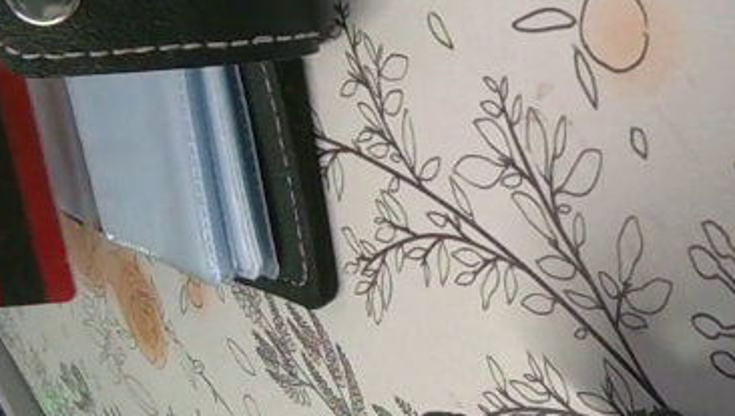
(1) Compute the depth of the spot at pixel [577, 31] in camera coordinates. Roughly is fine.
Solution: 3 in
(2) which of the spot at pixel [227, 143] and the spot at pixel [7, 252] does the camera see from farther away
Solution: The spot at pixel [7, 252]
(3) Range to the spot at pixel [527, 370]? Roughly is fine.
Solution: 4 in
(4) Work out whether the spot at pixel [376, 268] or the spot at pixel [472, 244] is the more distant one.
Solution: The spot at pixel [376, 268]
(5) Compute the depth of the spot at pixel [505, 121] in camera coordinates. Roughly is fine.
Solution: 4 in
